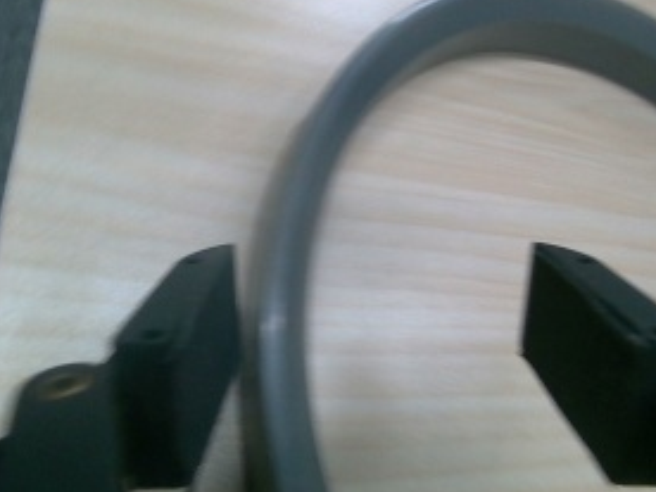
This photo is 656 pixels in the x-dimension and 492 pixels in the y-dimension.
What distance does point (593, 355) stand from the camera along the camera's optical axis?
0.248ft

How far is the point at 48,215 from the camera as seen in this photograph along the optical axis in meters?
0.117

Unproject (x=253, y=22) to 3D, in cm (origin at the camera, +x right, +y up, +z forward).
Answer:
(-2.3, 6.8, 15.6)

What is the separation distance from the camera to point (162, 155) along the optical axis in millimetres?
131

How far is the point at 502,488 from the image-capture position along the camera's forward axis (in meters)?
0.132

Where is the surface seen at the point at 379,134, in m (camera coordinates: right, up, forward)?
(0.016, 0.034, 0.157)

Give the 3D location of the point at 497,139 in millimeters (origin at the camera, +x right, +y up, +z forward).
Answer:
(58, 36, 174)

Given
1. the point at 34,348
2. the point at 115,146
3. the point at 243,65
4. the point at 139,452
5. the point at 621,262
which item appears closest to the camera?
the point at 139,452

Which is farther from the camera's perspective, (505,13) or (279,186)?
(505,13)

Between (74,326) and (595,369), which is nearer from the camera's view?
(595,369)

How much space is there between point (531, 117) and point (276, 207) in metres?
0.118

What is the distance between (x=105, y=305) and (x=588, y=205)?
156 mm

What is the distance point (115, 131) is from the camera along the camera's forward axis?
0.424ft

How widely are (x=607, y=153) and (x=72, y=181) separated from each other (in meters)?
0.180

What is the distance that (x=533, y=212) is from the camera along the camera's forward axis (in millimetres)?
168

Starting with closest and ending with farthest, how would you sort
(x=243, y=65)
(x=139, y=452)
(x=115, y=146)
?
(x=139, y=452) → (x=115, y=146) → (x=243, y=65)

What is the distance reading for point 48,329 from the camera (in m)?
0.109

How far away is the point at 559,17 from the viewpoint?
18.7cm

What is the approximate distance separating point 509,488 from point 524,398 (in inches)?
0.96

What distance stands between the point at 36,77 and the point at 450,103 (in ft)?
0.398

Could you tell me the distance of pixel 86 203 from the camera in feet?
0.396

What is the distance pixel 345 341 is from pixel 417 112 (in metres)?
0.079

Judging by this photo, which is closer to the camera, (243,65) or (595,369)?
(595,369)
